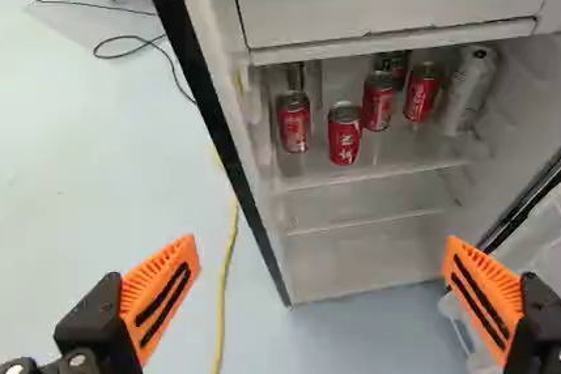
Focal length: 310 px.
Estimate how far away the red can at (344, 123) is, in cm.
52.7
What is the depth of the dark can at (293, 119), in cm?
54.2
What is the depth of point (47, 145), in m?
1.137
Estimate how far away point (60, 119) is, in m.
1.222
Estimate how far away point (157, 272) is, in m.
0.142
